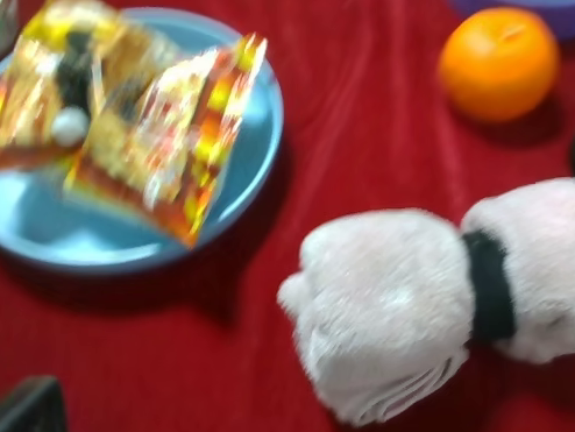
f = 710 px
1. How far is the surface at (561, 389) from me, looking through this camera in centimeters? Number only.
37.5
2. Which one is less deep in the scene, the surface at (68, 339) or the surface at (385, 274)?
surface at (385, 274)
3. Where along the depth axis is the surface at (269, 297), counting from the camera in centimeters? Number only.
42.0
